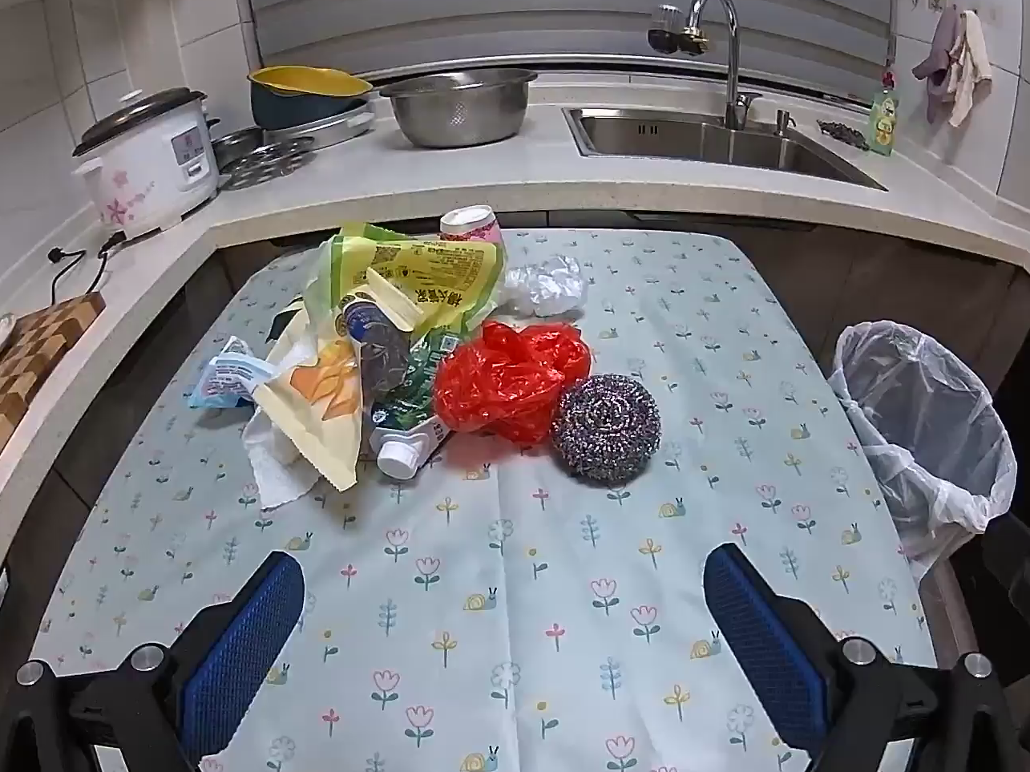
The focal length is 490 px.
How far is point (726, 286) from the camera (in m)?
0.497
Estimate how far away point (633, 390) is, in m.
0.335
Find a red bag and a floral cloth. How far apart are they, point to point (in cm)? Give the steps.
Red bag: pixel (504, 382), depth ≈ 31.3 cm
Floral cloth: pixel (504, 715), depth ≈ 22.5 cm
Offset in the image plane ≈ 17.9 cm
Depth offset = 31.3 − 22.5 = 8.8 cm
Total distance = √(offset in the image plane² + depth offset²) = √(17.9² + 8.8²) = 19.9 cm
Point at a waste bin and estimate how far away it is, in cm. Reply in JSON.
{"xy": [922, 415], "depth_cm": 43.2}
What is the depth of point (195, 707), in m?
0.059
